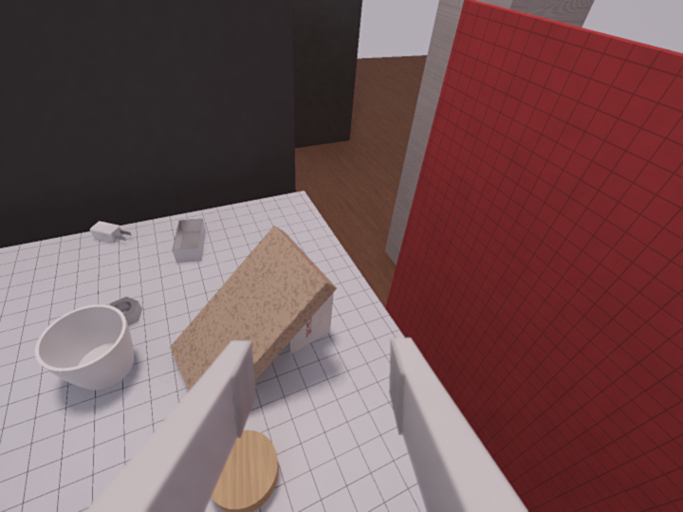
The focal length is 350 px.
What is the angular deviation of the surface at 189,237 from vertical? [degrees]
Roughly 90°
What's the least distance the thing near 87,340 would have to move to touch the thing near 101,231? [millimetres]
Roughly 177 mm
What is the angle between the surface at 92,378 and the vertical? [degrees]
Roughly 10°
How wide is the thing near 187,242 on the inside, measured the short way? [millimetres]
Roughly 32 mm
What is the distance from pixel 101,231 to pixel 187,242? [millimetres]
Roughly 123 mm
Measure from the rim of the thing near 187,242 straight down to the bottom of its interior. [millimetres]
Roughly 24 mm
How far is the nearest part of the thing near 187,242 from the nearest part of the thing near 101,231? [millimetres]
Roughly 71 mm
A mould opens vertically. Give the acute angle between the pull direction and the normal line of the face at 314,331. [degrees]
Roughly 90°
